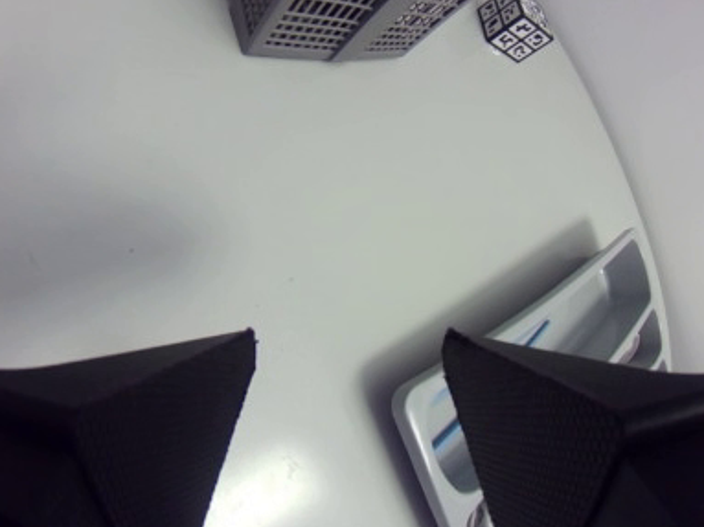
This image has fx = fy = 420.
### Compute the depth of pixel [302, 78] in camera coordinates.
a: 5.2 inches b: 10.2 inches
b: 10.2 inches

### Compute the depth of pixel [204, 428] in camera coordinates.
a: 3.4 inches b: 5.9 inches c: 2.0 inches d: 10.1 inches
a: 3.4 inches

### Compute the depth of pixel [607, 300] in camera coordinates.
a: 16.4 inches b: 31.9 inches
a: 16.4 inches

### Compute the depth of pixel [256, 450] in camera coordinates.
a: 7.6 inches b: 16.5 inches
a: 7.6 inches

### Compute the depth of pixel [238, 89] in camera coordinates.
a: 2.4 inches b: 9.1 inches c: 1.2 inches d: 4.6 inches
b: 9.1 inches

